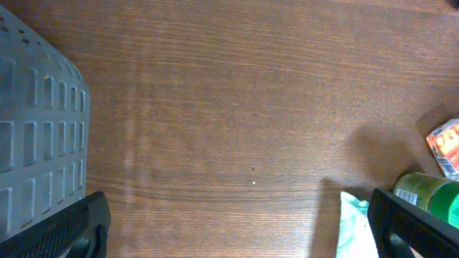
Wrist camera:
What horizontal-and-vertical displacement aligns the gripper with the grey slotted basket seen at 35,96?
14.2 cm left, then 0.3 cm up.
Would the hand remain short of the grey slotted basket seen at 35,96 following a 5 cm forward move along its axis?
Yes.
